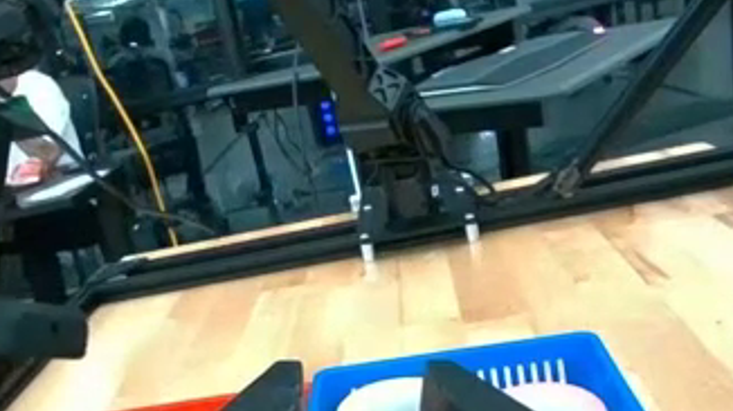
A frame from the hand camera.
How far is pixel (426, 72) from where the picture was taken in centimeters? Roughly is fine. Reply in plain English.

That's 143 cm.

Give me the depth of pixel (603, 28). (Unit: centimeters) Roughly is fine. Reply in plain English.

Its depth is about 156 cm.

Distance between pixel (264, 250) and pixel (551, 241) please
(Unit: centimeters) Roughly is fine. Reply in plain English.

approx 31 cm

